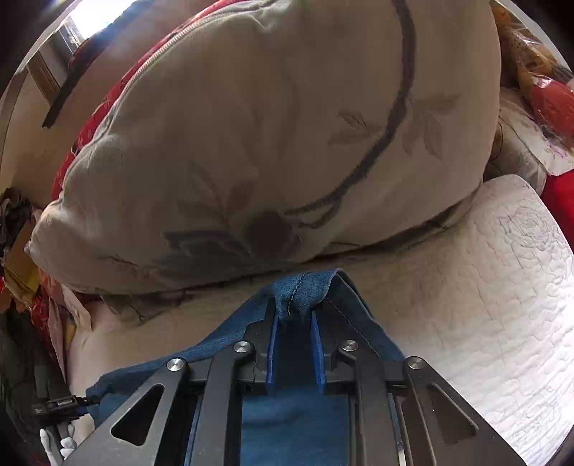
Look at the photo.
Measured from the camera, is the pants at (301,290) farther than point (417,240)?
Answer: no
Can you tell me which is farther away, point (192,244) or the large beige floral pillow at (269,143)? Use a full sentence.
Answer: Between point (192,244) and the large beige floral pillow at (269,143), the greater distance from the camera belongs to point (192,244).
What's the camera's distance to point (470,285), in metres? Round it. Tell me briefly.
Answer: Along the camera's viewing axis, point (470,285) is 0.15 metres out.
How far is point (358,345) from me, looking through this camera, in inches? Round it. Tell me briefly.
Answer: The z-distance from the camera to point (358,345) is 3 inches.
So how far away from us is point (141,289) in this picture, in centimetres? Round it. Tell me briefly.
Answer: The camera is separated from point (141,289) by 21 centimetres.
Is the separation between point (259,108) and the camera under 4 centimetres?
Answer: no
